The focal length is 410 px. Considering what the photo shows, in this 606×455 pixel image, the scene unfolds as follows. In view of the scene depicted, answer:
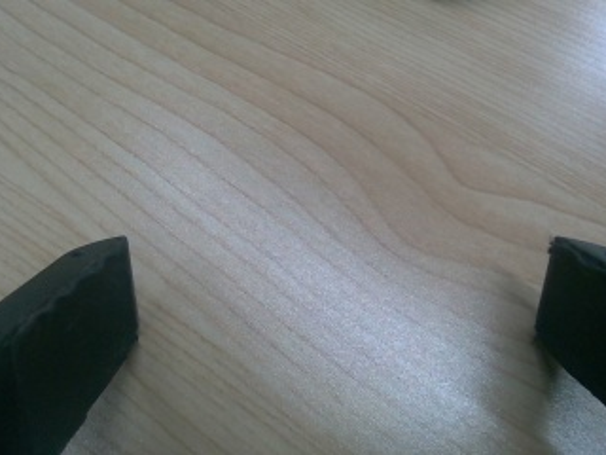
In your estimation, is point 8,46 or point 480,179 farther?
point 8,46

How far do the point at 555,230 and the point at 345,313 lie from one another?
2.39 inches

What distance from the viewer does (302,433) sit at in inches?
3.44

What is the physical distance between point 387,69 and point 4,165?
11.9 cm

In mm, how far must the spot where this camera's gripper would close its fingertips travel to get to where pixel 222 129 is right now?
49

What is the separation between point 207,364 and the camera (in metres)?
0.09

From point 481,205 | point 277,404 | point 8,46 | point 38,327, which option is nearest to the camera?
point 38,327

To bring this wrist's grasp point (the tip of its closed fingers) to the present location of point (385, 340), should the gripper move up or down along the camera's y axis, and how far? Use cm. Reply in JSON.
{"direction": "down", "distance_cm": 2.0}

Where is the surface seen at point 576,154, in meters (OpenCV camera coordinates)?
(0.079, -0.021, 0.119)

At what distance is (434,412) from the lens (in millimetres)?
89

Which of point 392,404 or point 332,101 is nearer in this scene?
point 392,404

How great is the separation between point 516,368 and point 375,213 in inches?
1.93

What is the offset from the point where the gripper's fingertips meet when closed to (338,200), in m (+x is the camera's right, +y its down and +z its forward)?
(0.002, -0.014, 0.000)

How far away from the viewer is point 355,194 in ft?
0.37

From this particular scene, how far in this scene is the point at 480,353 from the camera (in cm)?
9.5

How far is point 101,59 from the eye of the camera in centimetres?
13.5

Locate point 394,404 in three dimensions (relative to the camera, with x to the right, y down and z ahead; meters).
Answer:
(0.020, 0.039, 0.090)

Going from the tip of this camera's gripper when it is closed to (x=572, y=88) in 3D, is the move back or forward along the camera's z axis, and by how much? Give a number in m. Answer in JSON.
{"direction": "forward", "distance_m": 0.018}

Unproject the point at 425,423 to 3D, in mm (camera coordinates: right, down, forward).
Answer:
(26, 42, 88)

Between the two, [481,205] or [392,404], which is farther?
[481,205]

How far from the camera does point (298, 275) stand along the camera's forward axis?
103mm

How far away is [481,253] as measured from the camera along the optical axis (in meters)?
0.11

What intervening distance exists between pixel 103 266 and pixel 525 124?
12.1cm

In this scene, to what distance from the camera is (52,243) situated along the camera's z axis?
106 mm

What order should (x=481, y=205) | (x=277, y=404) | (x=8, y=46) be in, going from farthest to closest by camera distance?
(x=8, y=46) → (x=481, y=205) → (x=277, y=404)

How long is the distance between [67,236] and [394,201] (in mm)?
87
